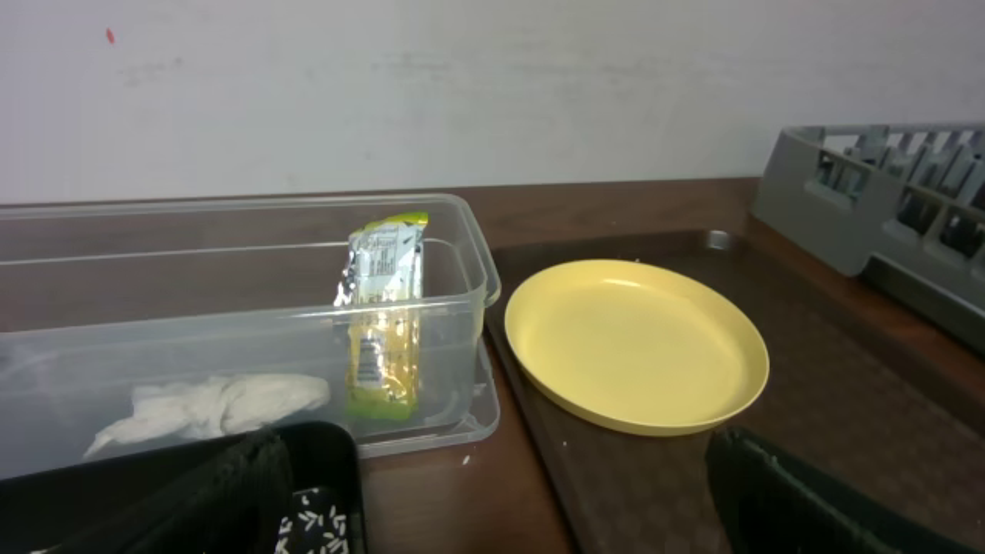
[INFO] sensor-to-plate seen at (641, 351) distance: 36.5 cm
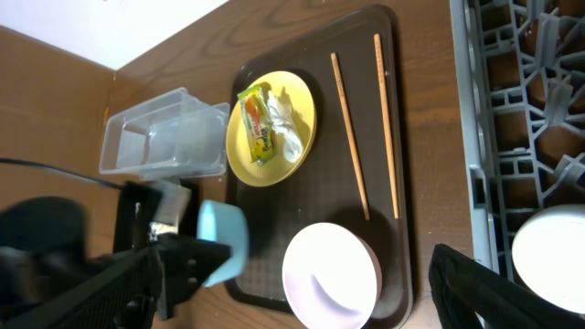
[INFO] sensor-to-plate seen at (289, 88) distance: 46.1 cm
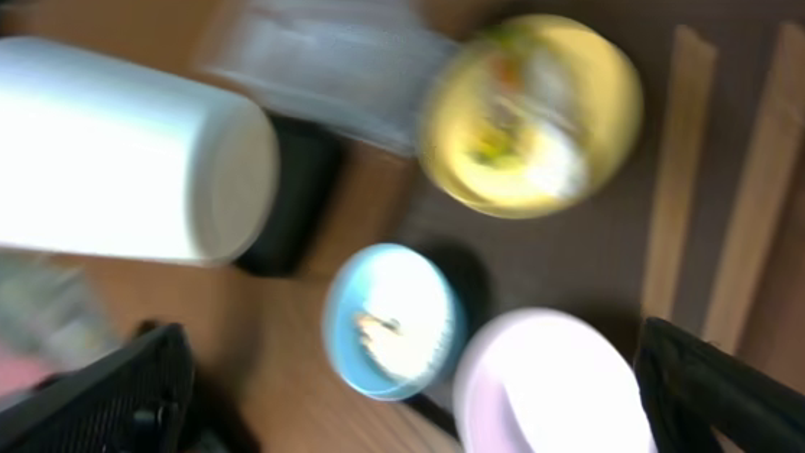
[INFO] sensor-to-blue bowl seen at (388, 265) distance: 42.2 cm
